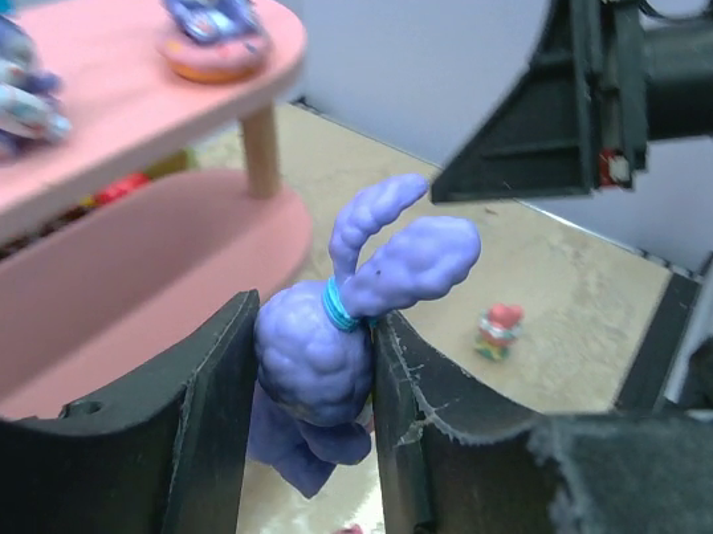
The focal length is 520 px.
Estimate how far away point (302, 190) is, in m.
0.790
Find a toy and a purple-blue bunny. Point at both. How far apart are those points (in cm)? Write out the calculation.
Toy: pixel (500, 325), depth ≈ 53.3 cm
Purple-blue bunny: pixel (208, 9), depth ≈ 27.5 cm
Gap in the image plane ≈ 32.3 cm
Depth gap = 53.3 − 27.5 = 25.8 cm
Straight-line distance = √(gap in the image plane² + depth gap²) = √(32.3² + 25.8²) = 41.3 cm
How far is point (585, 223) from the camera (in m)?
0.779
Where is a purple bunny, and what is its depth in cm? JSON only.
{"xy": [312, 408], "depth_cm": 12.2}
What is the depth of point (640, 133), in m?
0.226
